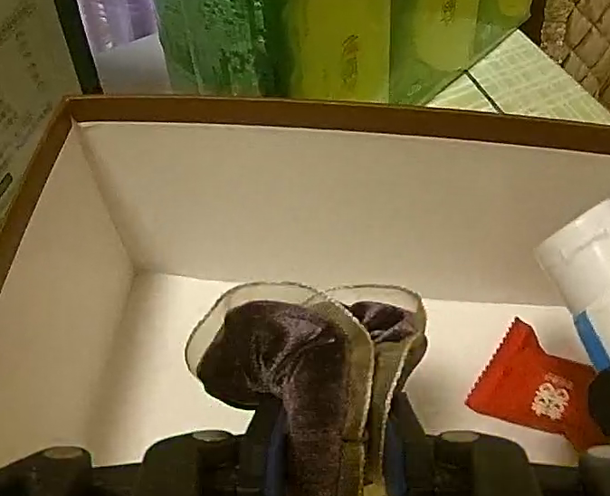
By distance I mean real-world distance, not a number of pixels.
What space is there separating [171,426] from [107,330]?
0.168ft

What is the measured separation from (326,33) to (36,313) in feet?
0.55

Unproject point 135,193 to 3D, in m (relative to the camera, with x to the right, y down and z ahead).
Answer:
(-0.070, -0.022, 0.272)

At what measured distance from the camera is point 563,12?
494mm

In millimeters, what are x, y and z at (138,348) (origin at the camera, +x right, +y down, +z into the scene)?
(-77, 46, 302)

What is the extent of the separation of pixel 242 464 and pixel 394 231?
0.583 feet

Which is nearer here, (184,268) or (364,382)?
(364,382)

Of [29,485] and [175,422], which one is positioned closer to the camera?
[29,485]

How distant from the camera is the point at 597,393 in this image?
157 millimetres

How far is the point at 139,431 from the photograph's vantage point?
279 mm

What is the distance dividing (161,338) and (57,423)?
7.4cm

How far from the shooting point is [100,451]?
0.891ft

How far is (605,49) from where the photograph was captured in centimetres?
53.0

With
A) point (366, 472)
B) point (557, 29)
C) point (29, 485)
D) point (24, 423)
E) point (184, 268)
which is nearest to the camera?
point (29, 485)

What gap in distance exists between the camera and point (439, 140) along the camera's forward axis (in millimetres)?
228

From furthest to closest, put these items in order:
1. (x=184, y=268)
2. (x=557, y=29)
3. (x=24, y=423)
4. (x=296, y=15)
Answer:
(x=557, y=29) > (x=184, y=268) > (x=296, y=15) > (x=24, y=423)

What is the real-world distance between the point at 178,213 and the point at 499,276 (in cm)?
14.2

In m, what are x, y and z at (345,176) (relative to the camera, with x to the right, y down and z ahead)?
(0.015, -0.026, 0.249)

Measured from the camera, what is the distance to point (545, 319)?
0.30m

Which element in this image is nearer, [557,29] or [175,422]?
[175,422]

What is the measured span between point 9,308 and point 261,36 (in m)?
0.15

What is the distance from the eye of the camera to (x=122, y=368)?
295 millimetres

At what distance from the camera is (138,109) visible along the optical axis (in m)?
0.23
